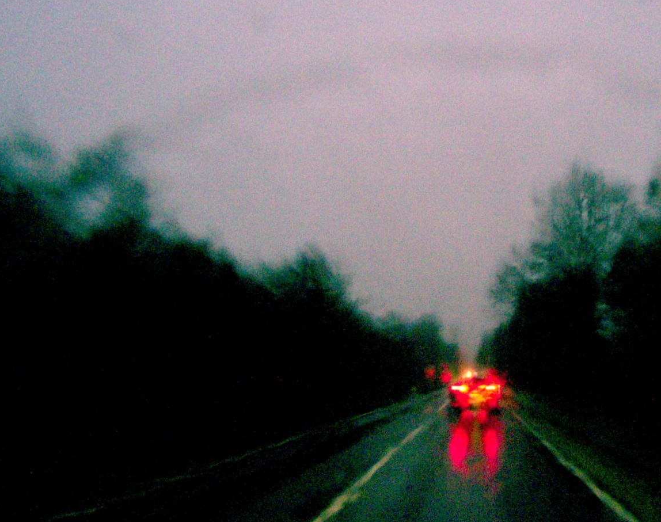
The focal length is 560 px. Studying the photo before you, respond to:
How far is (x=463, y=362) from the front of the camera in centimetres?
1940

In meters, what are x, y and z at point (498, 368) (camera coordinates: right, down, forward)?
(5.81, 3.64, 18.96)

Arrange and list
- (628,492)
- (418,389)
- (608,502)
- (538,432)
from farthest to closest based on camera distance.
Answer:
(418,389)
(538,432)
(628,492)
(608,502)

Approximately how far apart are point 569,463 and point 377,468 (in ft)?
10.8

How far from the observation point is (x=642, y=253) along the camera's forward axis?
23.7 metres

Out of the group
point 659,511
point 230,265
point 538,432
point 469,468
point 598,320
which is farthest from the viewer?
point 598,320

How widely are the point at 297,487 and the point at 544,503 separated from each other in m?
3.58

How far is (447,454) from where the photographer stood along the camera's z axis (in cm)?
1870

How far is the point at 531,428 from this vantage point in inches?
573

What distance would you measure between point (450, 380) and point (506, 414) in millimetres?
2333

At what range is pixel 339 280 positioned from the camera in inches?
1744

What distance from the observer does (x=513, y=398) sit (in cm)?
1865

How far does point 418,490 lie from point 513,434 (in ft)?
41.1

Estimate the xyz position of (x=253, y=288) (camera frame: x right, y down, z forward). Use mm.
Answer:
(-4535, 1718, 36391)

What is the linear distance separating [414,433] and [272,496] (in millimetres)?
7969

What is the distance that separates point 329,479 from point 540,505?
11.7 ft

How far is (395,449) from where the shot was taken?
37.1 feet

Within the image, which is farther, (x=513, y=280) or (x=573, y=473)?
(x=513, y=280)

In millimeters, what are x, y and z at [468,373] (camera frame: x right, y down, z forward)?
(4835, 3857, 19395)

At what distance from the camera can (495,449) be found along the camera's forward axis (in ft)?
59.8

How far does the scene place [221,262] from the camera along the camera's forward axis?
2700cm

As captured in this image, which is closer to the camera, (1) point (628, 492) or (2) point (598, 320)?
(1) point (628, 492)

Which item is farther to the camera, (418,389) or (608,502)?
(418,389)
